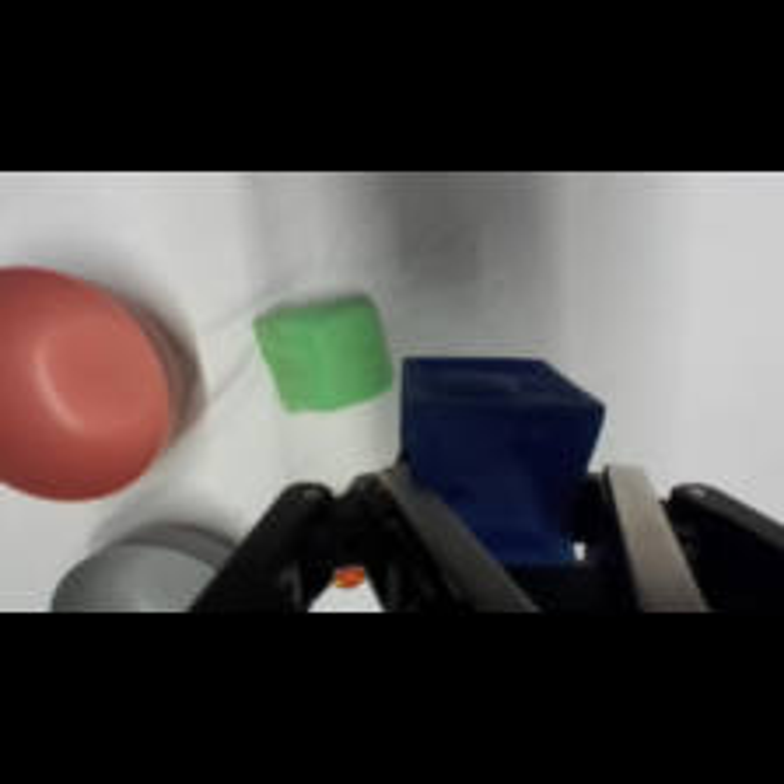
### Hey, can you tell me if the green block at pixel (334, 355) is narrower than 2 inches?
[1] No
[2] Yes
1

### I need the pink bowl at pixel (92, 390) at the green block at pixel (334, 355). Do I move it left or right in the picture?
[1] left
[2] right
2

